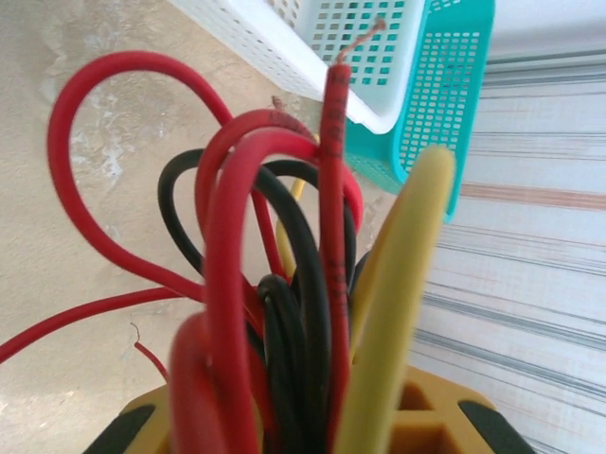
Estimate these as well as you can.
In this image, the depth of pixel (492, 74) is roughly 73 centimeters.
Relative to the camera, pixel (362, 174) sits at a depth of 50 centimeters.
The nearer to the camera, of pixel (111, 108) and pixel (427, 84), is pixel (111, 108).
The distance from pixel (152, 188) to pixel (21, 151) is 8 centimeters.
The straight-line distance between pixel (492, 74) and pixel (427, 84) is 26 centimeters.
